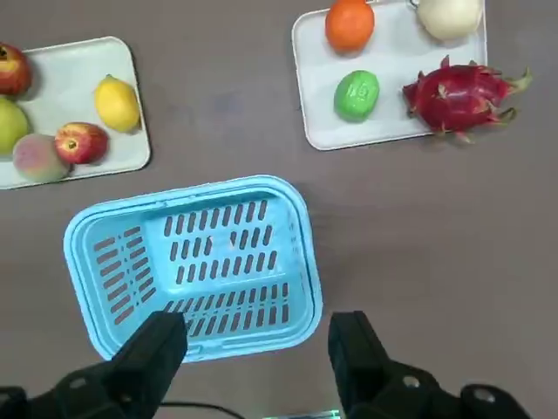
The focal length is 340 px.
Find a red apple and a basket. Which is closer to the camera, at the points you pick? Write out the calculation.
Red apple: pixel (80, 142), depth ≈ 53.7 cm
Basket: pixel (200, 261), depth ≈ 62.2 cm
Depths: 53.7 < 62.2
Answer: red apple
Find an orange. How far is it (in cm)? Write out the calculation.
Pixel: (350, 24)
Edge pixels: (325, 27), (374, 27)
Size in the image = 374 - 325 = 49 px
Actual size ≈ 7.1 cm
Depth = focal length · actual size / size in the image = 340 · 7.1 / 49 = 49.3 cm
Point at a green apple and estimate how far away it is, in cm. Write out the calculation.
Pixel: (357, 93)
Edge pixels: (336, 89), (375, 102)
Size in the image = √((375 - 336)² + (102 - 89)²) = 41 px
Actual size ≈ 6.5 cm
Depth = focal length · actual size / size in the image = 340 · 6.5 / 41 = 53.9 cm
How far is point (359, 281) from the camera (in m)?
0.62
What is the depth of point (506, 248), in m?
0.60
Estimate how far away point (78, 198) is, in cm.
60.8
